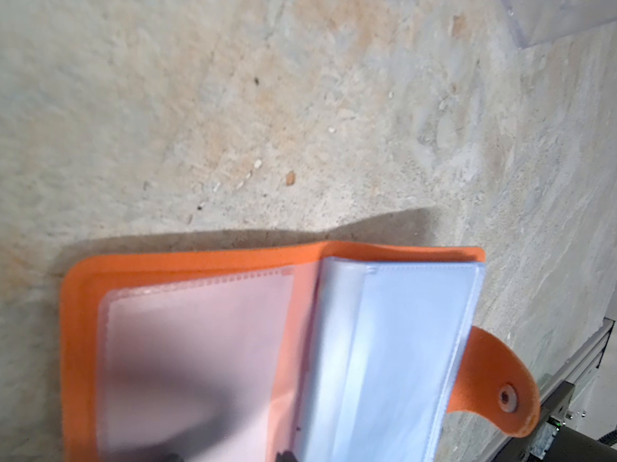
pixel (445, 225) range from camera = 17.6 cm
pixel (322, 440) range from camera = 11.6 cm
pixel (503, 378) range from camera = 15.7 cm
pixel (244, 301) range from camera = 8.8 cm
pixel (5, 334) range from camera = 5.4 cm
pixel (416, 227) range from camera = 15.7 cm
